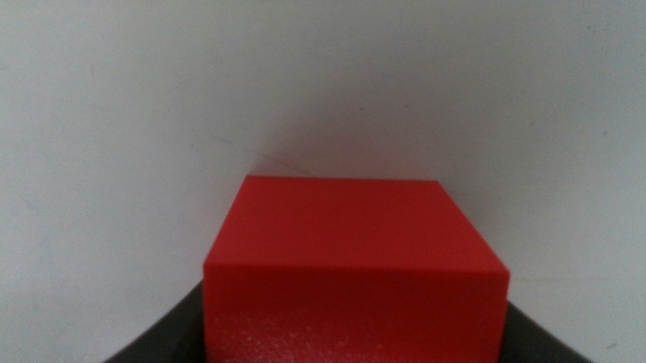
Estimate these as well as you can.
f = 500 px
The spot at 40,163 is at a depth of 4.7in.
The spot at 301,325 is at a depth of 3.2in.
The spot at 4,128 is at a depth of 4.6in.
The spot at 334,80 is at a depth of 4.6in.
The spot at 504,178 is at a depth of 4.9in.
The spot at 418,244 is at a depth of 3.5in.
